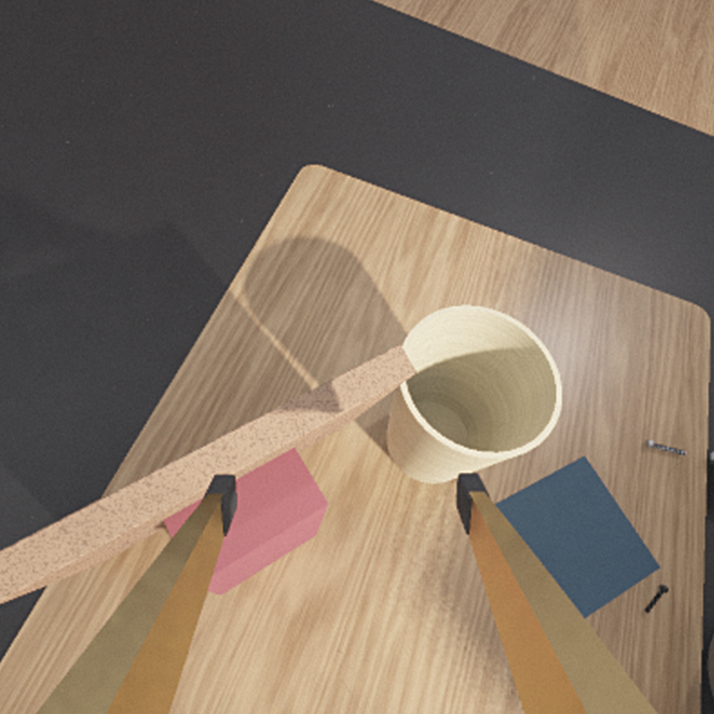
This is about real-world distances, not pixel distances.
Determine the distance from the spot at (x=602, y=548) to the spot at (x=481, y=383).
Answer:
5.4 inches.
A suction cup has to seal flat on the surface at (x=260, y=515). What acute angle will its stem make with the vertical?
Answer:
0°.
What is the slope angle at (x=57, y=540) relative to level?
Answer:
12°.
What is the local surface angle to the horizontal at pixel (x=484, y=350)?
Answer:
83°.
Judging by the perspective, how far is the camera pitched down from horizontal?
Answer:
61°.
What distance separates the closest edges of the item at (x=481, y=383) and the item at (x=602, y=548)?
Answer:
1.1 inches.
